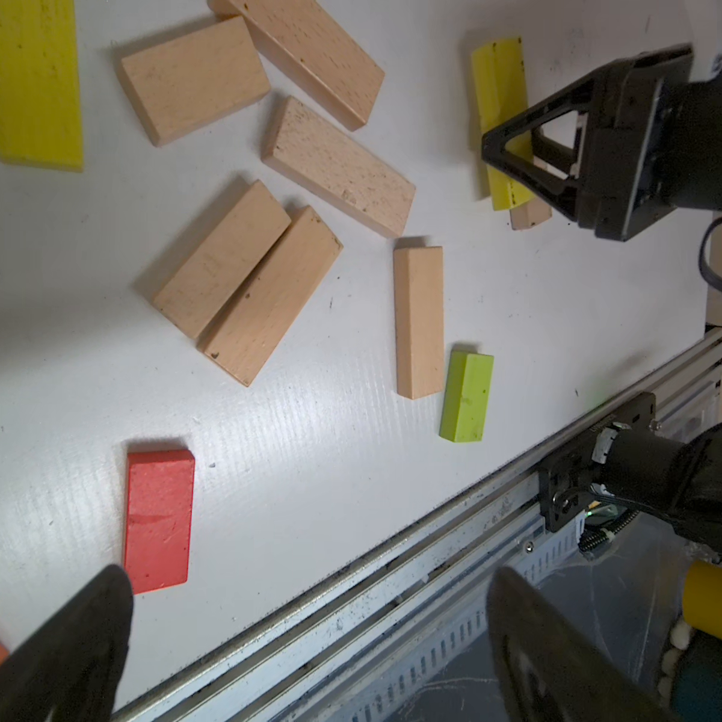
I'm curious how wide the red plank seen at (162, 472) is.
2.9 cm.
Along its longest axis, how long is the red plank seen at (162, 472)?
6.2 cm.
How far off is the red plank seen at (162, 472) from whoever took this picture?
18.5 cm.
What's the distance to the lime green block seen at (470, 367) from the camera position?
27.8 cm.
